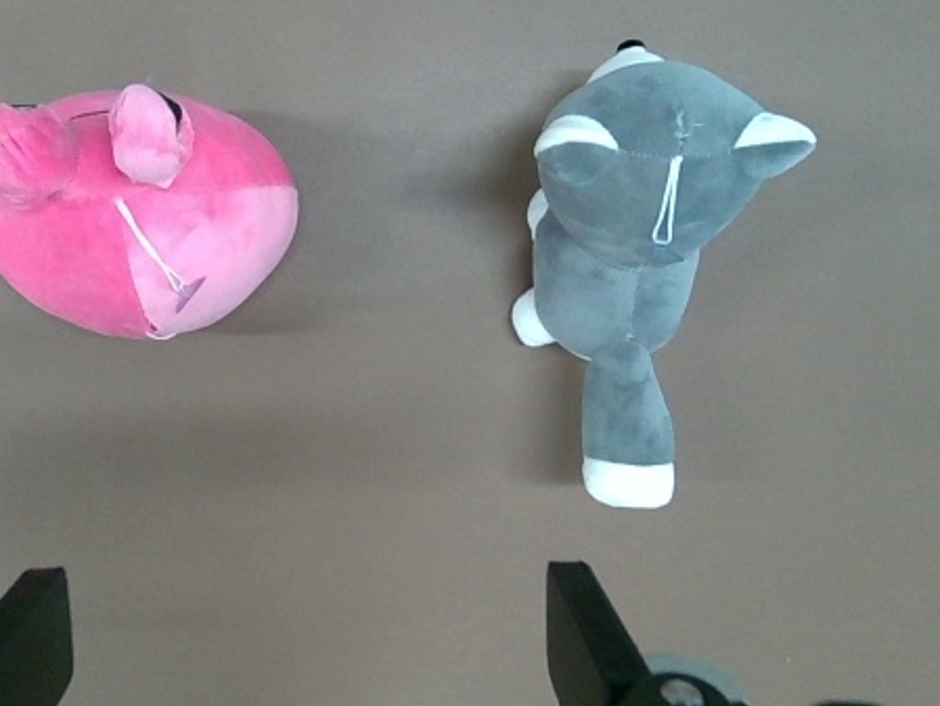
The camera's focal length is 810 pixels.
does the gripper need to shift right to line up with the plush toy at <137, 208>
Return a boolean.
Answer: false
How far forward is the plush toy at <137, 208>, measured from the fingertips along where the gripper points, in cm? Answer in a sentence.
Answer: The forward offset of the plush toy at <137, 208> from the gripper's fingertips along the approach axis is 26.1 cm.
